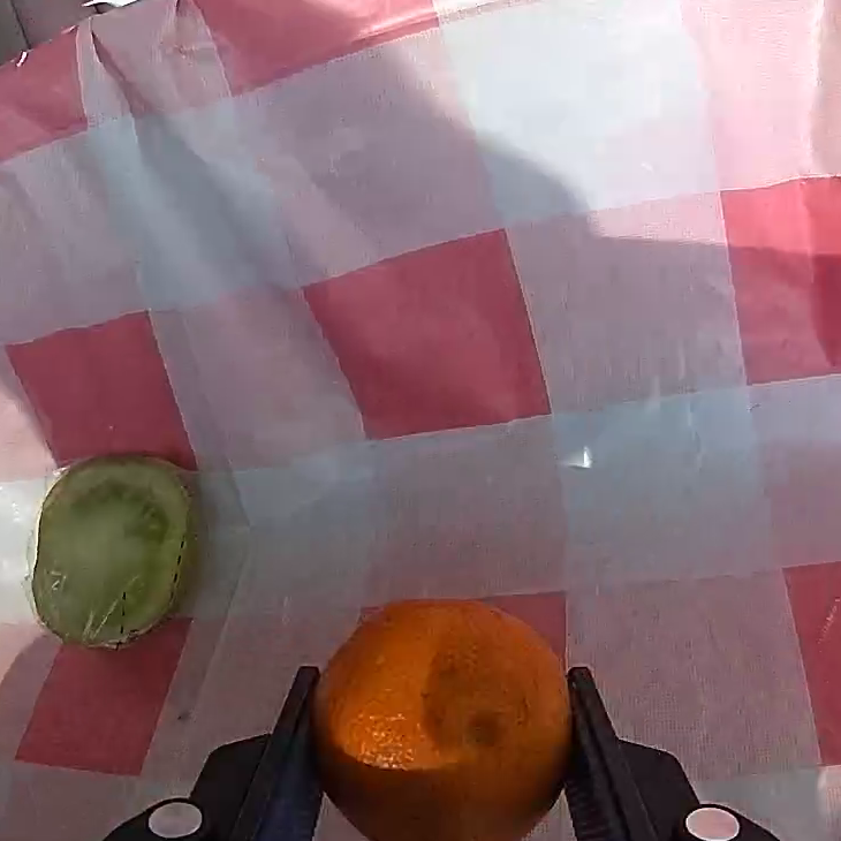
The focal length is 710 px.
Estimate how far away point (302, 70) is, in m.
0.15
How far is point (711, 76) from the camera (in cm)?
14.1
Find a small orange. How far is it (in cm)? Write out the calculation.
Position in the image: (441, 703)
Endpoints: (316, 733), (569, 733)
Span in the image = 569 - 316 = 253 px
Actual span ≈ 3.7 cm
Depth = focal length * actual span / span in the image = 710 * 3.7 / 253 = 10.4 cm
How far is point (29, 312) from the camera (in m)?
0.19
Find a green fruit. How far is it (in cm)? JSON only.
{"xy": [115, 531], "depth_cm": 19.4}
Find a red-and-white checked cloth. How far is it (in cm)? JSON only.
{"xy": [839, 297], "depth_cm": 16.6}
